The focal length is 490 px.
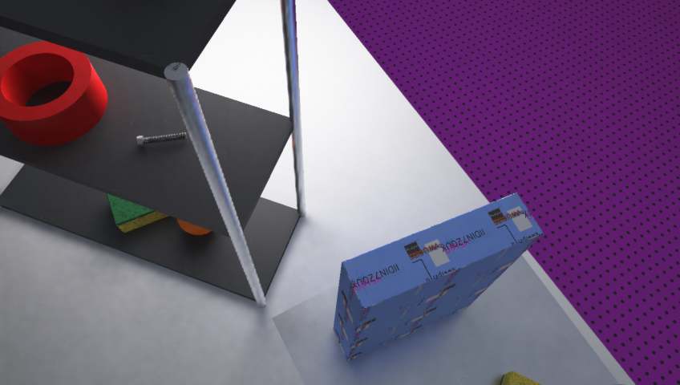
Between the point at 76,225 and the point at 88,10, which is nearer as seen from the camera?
the point at 88,10

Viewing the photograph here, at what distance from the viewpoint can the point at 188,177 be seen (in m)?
0.547

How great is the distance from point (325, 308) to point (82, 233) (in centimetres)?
40.2

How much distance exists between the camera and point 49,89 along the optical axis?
596 millimetres

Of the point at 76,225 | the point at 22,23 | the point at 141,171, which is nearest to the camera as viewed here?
the point at 22,23

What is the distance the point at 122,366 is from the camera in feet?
2.299

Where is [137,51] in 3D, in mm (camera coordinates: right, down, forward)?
(-123, -85, 299)

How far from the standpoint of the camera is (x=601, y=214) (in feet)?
5.379

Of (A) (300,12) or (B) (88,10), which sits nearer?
(B) (88,10)

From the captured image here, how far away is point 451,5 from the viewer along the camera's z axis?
2076 millimetres

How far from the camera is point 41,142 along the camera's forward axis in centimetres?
55.2

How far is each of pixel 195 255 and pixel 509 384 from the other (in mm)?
495

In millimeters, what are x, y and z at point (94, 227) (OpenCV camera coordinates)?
(-391, 55, 785)

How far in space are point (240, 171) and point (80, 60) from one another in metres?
0.220

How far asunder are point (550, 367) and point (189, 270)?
558 mm

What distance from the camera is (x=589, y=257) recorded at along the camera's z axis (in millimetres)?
1567

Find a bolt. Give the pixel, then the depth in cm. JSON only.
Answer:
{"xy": [159, 139], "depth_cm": 55.9}

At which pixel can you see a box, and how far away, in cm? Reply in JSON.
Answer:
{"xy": [428, 274], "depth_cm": 47.4}

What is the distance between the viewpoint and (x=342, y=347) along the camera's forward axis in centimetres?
71.1
